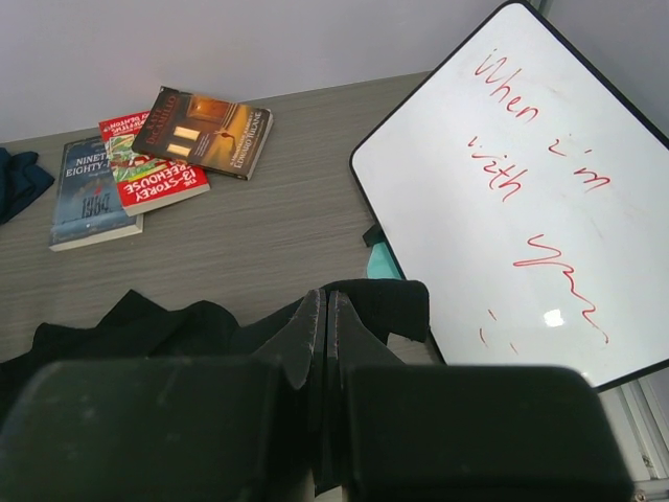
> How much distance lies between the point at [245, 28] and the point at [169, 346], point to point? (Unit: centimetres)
47.0
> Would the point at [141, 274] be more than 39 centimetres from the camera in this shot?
yes
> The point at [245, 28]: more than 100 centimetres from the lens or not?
no
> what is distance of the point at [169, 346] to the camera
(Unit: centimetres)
50.6
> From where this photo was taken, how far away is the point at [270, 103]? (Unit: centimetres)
72.4
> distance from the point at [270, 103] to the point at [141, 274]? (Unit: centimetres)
36.4
